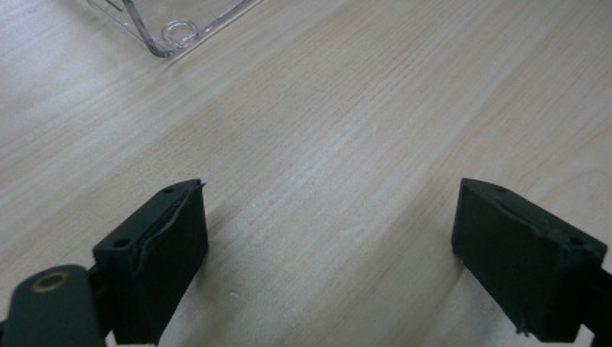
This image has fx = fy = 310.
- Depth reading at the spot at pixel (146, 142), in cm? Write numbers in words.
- twelve centimetres
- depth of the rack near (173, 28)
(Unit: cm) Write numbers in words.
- fifteen centimetres
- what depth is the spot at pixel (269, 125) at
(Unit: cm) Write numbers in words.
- thirteen centimetres
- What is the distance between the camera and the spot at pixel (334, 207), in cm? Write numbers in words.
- eleven centimetres
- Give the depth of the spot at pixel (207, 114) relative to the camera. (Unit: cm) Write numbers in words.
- thirteen centimetres
